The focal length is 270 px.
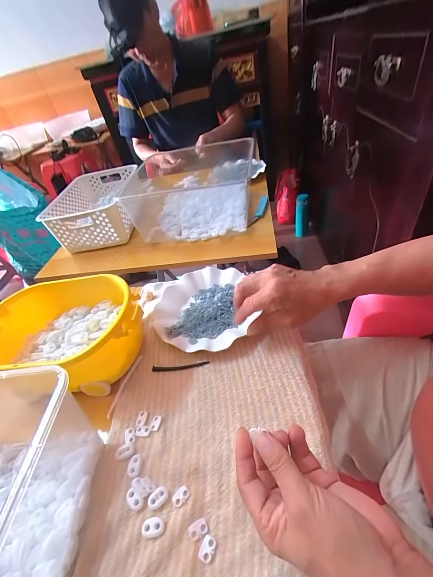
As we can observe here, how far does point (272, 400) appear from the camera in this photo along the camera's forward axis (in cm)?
34.0

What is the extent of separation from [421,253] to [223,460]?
1.166 feet

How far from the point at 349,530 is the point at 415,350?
0.303 metres

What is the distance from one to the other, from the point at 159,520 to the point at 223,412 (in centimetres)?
12.4

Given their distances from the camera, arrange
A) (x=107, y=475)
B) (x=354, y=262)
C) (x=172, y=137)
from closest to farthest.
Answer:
(x=107, y=475) < (x=354, y=262) < (x=172, y=137)

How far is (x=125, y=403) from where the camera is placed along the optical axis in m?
0.375

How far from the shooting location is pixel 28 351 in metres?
0.436

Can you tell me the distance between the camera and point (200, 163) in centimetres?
120.1

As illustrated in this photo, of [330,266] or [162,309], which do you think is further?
[162,309]

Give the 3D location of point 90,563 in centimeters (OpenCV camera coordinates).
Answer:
(-12.1, 26.4, 25.7)

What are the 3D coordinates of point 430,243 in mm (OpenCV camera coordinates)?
(286, -60, 358)

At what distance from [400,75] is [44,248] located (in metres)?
1.305

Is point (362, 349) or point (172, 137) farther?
point (172, 137)

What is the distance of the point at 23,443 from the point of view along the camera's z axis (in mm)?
339

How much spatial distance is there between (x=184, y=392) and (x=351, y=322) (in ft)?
0.987

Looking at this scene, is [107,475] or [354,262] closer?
[107,475]

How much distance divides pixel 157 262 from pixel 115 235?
160mm

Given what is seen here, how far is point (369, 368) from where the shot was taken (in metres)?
0.387

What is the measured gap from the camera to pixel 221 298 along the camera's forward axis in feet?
1.532

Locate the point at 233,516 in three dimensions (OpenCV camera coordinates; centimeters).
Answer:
(1.7, 22.5, 26.5)

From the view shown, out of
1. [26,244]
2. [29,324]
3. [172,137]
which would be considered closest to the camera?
[29,324]

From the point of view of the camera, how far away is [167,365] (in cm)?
40.5

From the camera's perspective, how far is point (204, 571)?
0.240 metres
